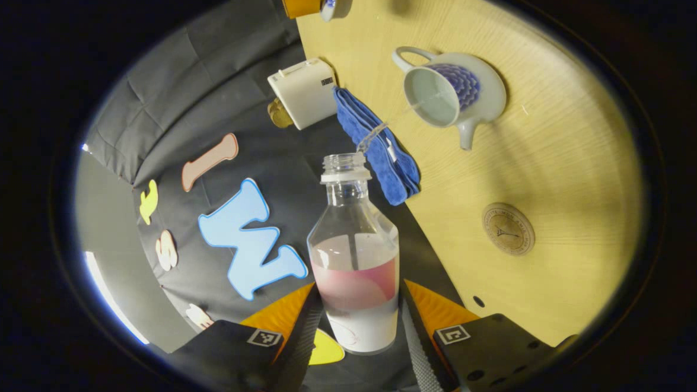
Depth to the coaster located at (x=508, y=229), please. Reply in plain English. It's 19.9 cm away.
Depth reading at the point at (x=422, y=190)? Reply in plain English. 41.8 cm.
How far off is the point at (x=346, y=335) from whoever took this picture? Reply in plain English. Around 10.9 cm.
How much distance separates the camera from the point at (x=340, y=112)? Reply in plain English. Depth: 51.4 cm.
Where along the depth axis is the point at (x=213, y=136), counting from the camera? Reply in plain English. Approximately 62.1 cm.
